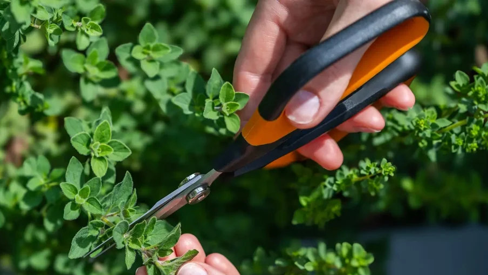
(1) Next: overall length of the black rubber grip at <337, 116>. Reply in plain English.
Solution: Roughly 4.1 inches.
